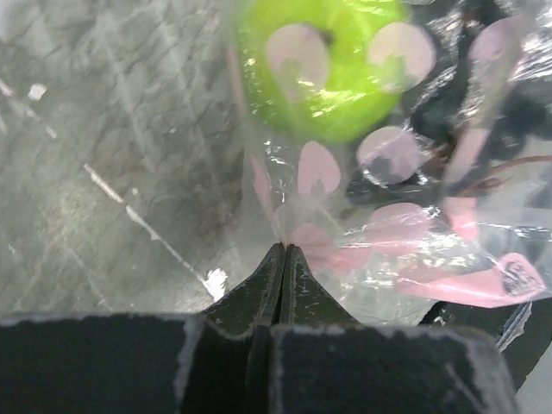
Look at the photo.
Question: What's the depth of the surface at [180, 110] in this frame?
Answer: Roughly 19.8 centimeters.

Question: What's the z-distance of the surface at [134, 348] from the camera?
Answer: Roughly 3.3 centimeters.

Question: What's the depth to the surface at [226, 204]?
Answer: Roughly 21.0 centimeters.

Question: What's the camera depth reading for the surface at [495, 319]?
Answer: Roughly 28.3 centimeters.

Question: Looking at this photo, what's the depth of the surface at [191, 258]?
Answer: Roughly 20.6 centimeters.

